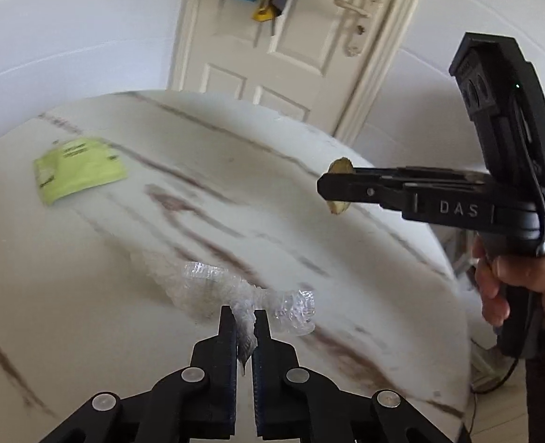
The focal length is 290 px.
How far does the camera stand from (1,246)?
0.15 metres

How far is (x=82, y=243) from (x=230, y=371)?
16.2 centimetres

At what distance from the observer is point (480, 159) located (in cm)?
73.0

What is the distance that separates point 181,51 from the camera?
1.21 m

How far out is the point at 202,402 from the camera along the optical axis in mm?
68

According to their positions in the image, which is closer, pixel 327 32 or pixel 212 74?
pixel 327 32

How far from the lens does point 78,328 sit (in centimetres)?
14.2

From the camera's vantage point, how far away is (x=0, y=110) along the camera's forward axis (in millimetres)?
678

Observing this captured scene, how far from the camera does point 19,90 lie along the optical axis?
2.324 ft

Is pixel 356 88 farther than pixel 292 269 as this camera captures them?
Yes

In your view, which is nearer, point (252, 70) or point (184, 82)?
point (252, 70)

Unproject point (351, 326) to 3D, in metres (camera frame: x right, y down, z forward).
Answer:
(0.059, 0.075, 0.203)

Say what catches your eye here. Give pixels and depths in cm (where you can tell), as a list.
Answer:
- table [5, 290]: 13.6 cm
- crumpled clear plastic wrap [203, 287]

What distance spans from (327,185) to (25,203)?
245mm

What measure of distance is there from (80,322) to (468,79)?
0.27m

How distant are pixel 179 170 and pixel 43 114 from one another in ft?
0.75

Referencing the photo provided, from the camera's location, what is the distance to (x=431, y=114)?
772 mm

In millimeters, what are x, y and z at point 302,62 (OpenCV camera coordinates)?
(117, -565, 952)
